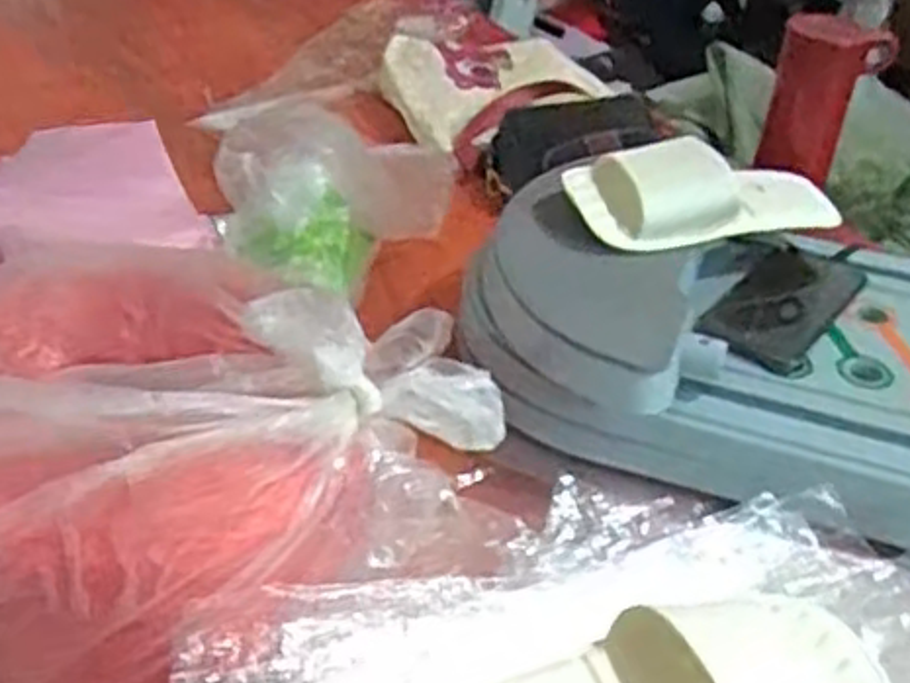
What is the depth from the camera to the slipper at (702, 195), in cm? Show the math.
Opposite edges: (580, 217), (816, 186)
True span across the view ≈ 18.3 cm
Span in pixels = √((816 − 580)² + (217 − 186)²) = 238 px
Focal length ≈ 1080 px
Distance from the camera = focal length × true span ÷ span in pixels = 1080 × 18.3 ÷ 238 = 83.0 cm
